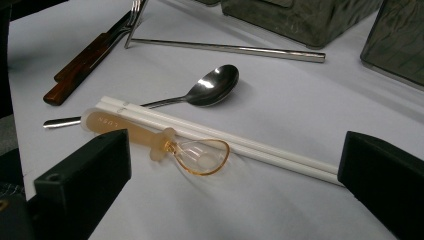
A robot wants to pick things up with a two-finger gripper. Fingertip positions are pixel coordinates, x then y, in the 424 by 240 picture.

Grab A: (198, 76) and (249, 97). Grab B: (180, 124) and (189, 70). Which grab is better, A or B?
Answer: A

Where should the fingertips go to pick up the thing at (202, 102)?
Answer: [[212, 66], [221, 126]]

